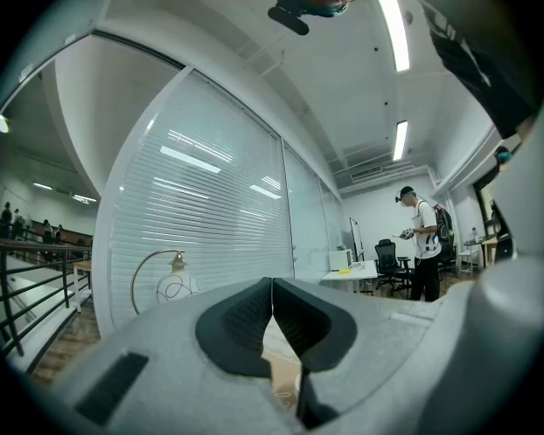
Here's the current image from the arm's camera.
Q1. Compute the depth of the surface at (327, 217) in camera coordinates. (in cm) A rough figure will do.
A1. Approx. 205 cm

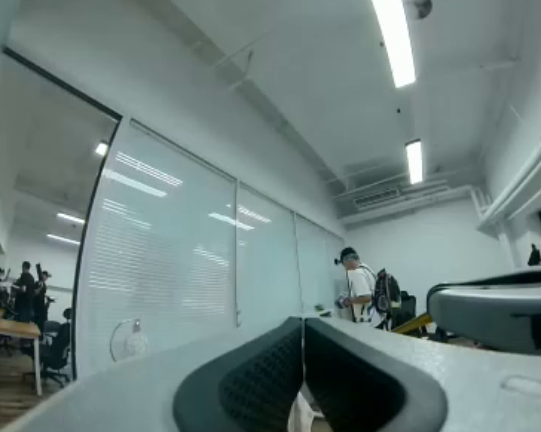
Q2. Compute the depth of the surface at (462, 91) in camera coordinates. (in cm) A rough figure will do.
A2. Approx. 190 cm

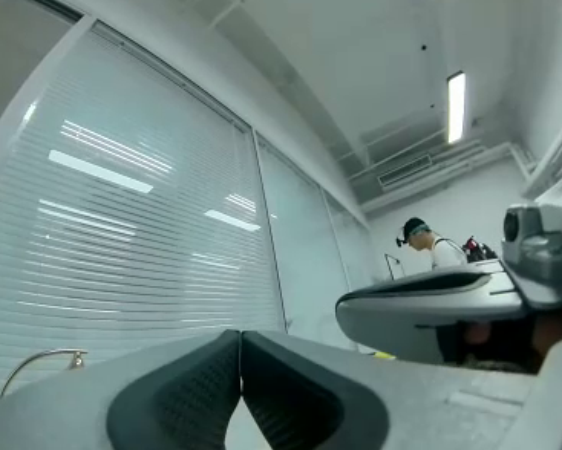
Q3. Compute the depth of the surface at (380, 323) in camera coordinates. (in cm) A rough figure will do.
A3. Approx. 12 cm

